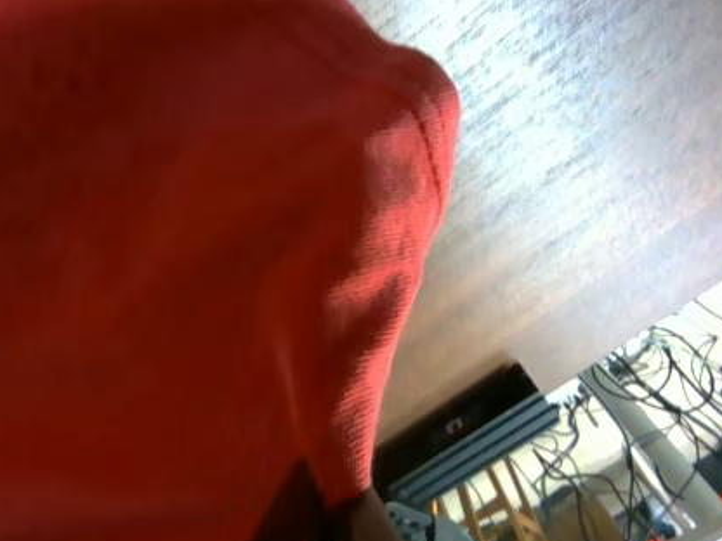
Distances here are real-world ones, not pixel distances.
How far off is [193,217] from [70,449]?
8.9 cm

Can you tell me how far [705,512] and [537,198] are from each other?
1223 millimetres

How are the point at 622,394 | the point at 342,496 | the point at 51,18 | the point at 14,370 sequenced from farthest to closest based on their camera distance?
the point at 622,394 > the point at 14,370 > the point at 51,18 > the point at 342,496

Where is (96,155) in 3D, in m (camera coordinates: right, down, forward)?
(-0.070, -0.031, 0.145)

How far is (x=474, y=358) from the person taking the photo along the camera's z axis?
29.9 centimetres

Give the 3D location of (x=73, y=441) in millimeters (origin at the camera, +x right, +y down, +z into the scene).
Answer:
(-92, 55, 173)

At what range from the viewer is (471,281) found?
0.825ft

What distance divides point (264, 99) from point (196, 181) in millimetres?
29

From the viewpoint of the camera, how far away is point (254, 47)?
0.139 metres

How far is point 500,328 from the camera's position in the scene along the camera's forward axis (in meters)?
0.288

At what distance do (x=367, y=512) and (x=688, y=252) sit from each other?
0.296 m

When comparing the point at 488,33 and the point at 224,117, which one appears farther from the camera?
the point at 488,33

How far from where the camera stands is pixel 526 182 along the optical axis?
0.730 feet

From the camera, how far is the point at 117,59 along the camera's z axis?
13.5 centimetres

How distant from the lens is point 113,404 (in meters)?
0.171

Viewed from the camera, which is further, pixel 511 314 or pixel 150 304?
pixel 511 314

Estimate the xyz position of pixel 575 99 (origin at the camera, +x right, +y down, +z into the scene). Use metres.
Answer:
(0.075, -0.060, 0.203)

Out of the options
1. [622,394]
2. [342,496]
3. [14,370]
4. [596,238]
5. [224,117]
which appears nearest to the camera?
[342,496]

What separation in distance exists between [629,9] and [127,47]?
155 mm

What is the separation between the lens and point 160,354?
0.166m

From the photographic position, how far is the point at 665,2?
0.624 ft

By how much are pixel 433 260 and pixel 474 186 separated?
36mm
